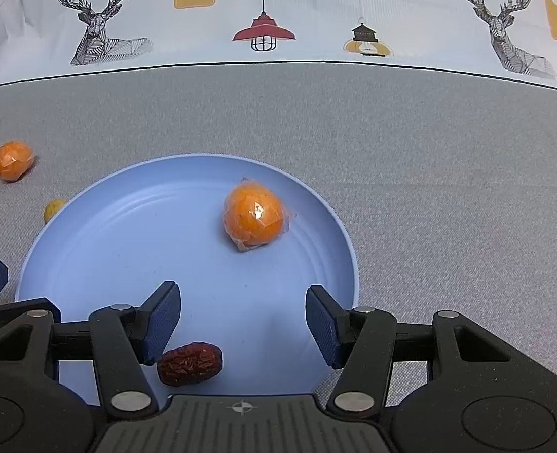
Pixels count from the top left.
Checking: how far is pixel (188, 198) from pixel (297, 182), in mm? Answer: 80
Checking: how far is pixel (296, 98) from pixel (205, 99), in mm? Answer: 95
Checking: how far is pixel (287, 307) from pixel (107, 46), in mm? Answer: 460
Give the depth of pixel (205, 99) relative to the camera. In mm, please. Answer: 375
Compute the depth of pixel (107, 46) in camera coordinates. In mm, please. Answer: 459
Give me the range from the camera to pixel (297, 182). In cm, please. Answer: 24.9
